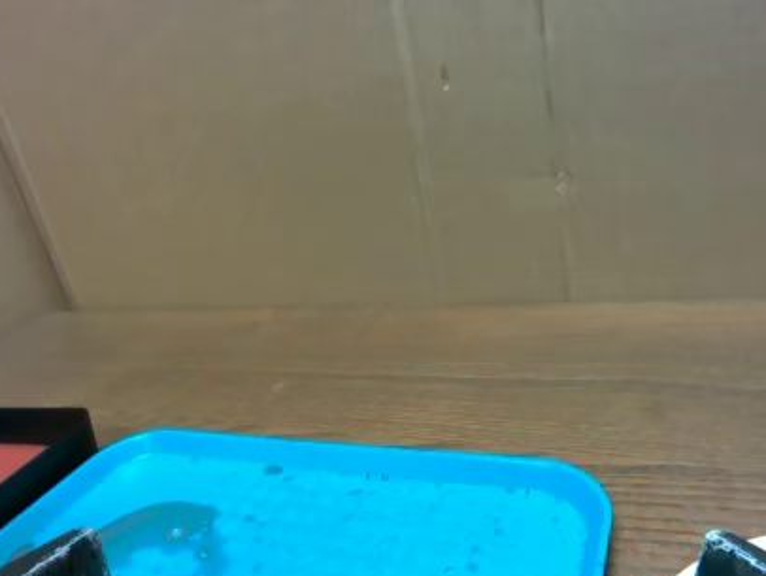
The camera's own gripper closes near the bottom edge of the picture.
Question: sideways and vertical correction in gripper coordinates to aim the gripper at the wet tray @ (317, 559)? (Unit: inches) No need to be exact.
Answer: 2 left, 8 down

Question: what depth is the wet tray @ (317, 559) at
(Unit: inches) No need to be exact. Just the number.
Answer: 14

